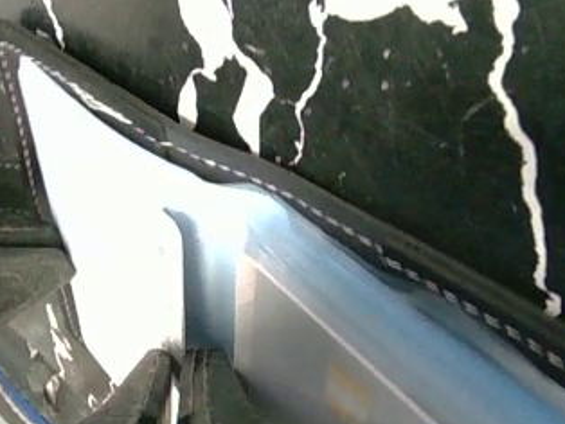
Q1. How far from the camera would you say point column 114, row 54 is?
A: 12.9 cm B: 26.3 cm
A1. A

Q2. Distance from camera to point column 292, row 279 minus distance to point column 522, row 110: what is it?
A2. 2.6 cm

Q3. How much distance separates the camera from point column 49, row 344?
A: 24.4 cm B: 14.7 cm C: 40.7 cm D: 67.9 cm
A3. A

Q4. Depth of point column 380, row 300 from the viewer?
A: 10.1 cm B: 4.9 cm
A4. A

Q5. If I'm looking through this camera, how far away is point column 529, row 176?
A: 2.0 cm B: 3.2 cm C: 8.4 cm D: 5.2 cm
A5. C

Q6. What's the camera's distance to point column 544, row 336?
A: 8.9 cm B: 4.3 cm
A6. A

Q7. I want to know how far point column 49, row 344 is from point column 292, row 279.
A: 8.1 cm B: 16.6 cm
A7. B

